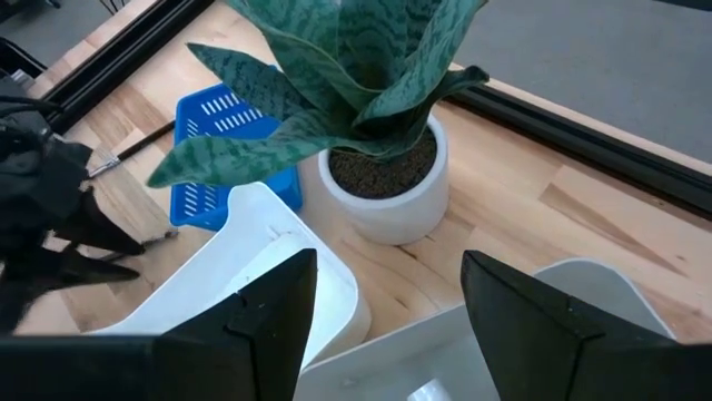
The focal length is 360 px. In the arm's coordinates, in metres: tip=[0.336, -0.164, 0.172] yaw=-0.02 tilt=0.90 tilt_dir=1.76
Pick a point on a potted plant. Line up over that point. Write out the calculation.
Potted plant: at (364, 50)
Spot straight below the gripper: (427, 332)
Error right in the image: about -0.013 m
Error up in the image: about 0.130 m
Image right, in the arm's axes = (cos(yaw), sin(yaw)) = (cos(-0.02), sin(-0.02)) = (1.000, -0.020)
Image up, in the arm's axes = (-sin(yaw), cos(yaw)) = (0.020, 1.000)
Move = error right * image right + error up * image up = -0.013 * (1.000, -0.020) + 0.130 * (0.020, 1.000) = (-0.010, 0.130) m
Target = tip + move = (0.336, -0.164) + (-0.010, 0.130) = (0.326, -0.034) m
Length of the move = sqrt((-0.010)^2 + 0.130^2) = 0.130 m
Already lined up (within 0.02 m)? 0.130 >= 0.02, so no
